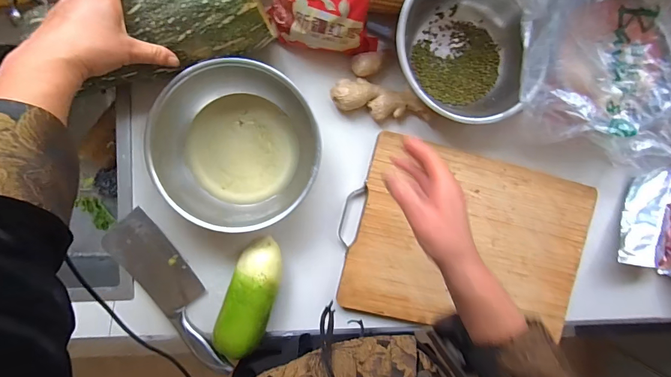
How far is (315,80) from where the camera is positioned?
1.823 ft

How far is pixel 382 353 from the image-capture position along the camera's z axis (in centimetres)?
33.9

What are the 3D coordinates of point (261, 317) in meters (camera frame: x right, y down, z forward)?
(-0.105, 0.184, 0.506)

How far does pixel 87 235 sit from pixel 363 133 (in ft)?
1.96

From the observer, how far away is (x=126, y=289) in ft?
1.75

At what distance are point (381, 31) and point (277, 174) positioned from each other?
277mm

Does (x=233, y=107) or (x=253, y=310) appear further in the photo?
(x=233, y=107)

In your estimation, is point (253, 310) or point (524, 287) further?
point (524, 287)

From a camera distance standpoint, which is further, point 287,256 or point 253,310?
point 287,256

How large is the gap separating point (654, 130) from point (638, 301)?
1.112 ft

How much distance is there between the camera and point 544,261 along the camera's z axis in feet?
1.97

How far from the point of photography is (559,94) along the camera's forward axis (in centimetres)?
50.2

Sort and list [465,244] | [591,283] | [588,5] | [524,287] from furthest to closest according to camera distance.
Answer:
[591,283] > [524,287] > [588,5] > [465,244]

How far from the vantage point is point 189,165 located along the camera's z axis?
0.53 m

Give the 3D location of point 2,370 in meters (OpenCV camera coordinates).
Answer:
(-0.189, 0.103, 0.201)

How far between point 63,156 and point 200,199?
189mm

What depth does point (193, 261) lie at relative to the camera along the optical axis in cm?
54.3

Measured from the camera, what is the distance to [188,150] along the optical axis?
53.3 centimetres

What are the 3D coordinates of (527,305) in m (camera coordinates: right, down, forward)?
(0.322, 0.195, 0.593)

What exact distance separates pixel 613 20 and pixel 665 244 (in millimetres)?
411

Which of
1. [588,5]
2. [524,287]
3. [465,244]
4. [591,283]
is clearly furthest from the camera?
[591,283]

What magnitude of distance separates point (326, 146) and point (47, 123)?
0.35 meters

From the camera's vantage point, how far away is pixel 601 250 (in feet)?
2.22
